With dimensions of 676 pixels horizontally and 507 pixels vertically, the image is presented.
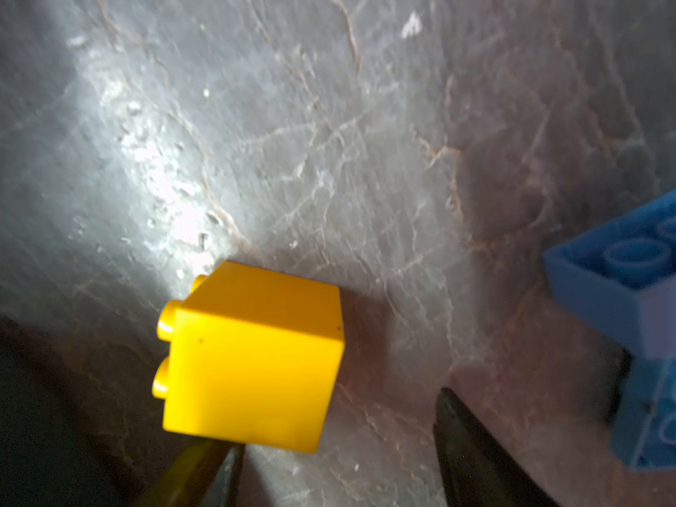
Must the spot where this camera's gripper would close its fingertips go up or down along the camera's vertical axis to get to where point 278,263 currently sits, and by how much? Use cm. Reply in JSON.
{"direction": "up", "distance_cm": 4.5}

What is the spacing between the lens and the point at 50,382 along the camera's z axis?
3.95 inches

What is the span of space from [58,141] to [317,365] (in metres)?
0.093

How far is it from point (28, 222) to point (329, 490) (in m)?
0.140

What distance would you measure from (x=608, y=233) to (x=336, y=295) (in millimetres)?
90

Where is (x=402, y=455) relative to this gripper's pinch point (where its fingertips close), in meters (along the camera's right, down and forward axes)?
(0.028, 0.029, 0.022)

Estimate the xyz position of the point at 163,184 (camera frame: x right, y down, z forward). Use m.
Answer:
(-0.052, -0.019, 0.084)

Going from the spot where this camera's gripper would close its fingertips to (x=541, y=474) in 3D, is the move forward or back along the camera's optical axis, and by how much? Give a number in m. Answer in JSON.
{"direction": "forward", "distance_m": 0.028}

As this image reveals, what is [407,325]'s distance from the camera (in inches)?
3.97

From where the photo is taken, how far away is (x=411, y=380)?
107 mm

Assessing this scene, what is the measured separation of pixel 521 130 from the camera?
85 millimetres

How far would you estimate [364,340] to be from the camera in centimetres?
10.2

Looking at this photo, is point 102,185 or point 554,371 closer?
point 102,185

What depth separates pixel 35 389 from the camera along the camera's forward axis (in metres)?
0.093

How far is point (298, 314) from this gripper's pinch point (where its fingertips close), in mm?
42

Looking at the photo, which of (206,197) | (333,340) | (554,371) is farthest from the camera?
(554,371)

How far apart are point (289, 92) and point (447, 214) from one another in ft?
0.192

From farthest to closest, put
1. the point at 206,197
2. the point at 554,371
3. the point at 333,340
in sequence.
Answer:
1. the point at 554,371
2. the point at 206,197
3. the point at 333,340

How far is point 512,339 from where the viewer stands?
105 mm

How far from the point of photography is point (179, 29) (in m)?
0.074

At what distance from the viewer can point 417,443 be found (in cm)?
11.6

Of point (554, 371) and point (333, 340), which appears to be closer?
point (333, 340)

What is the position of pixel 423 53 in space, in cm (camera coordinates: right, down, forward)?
(2.4, -5.2, 7.8)

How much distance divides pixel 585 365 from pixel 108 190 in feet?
0.572

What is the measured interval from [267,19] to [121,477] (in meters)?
0.160

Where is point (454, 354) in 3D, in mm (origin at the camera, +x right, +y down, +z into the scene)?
(43, 34, 105)
